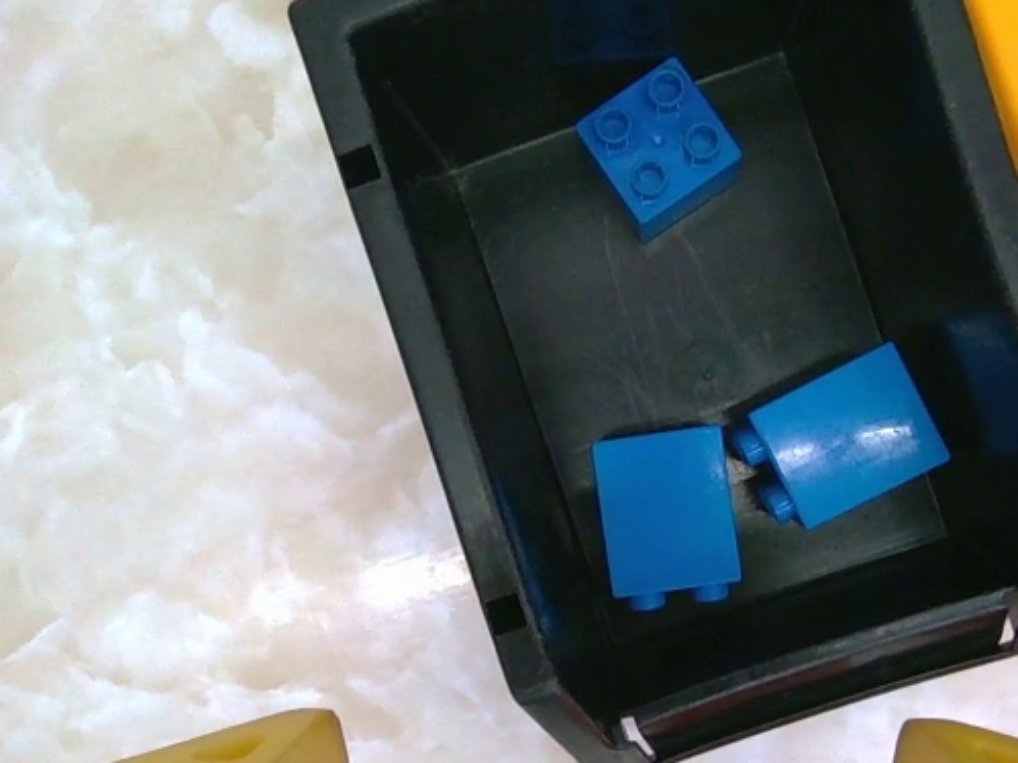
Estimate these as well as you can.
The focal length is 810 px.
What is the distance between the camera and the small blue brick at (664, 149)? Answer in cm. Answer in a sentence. The small blue brick at (664, 149) is at a depth of 20.5 cm.
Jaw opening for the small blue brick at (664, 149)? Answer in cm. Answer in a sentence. The real width of the small blue brick at (664, 149) is roughly 3.1 cm.
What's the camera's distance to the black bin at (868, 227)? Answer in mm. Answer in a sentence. The z-distance from the camera to the black bin at (868, 227) is 203 mm.
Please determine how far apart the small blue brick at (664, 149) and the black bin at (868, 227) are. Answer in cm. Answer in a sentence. Between the small blue brick at (664, 149) and the black bin at (868, 227), the distance is 5.6 cm.
